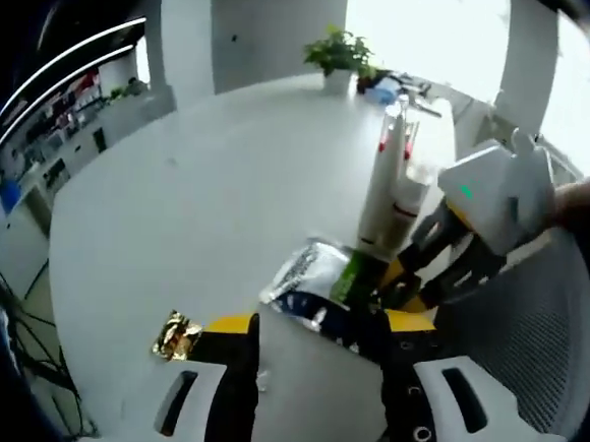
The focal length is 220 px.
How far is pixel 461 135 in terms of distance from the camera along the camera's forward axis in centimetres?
160.2

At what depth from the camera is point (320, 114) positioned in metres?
0.645

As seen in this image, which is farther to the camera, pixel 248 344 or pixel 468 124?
pixel 468 124

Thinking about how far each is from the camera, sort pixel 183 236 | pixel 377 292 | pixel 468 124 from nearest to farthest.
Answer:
pixel 377 292
pixel 183 236
pixel 468 124

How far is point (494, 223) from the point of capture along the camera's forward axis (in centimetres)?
7.9

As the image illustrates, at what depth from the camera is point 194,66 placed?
1.878 m

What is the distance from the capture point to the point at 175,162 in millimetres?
455

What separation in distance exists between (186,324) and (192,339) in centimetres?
2.0

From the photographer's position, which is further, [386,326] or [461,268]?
[461,268]

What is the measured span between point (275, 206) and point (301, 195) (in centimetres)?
4.8

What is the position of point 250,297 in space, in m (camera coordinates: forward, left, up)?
(0.227, 0.050, -0.084)

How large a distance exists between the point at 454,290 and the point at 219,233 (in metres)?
0.290

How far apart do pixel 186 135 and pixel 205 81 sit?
2302mm

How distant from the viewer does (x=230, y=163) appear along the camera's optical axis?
427 millimetres

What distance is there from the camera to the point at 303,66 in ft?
6.799

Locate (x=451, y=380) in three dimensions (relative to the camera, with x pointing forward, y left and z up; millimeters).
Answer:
(39, -47, -50)

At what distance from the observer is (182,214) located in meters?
0.323
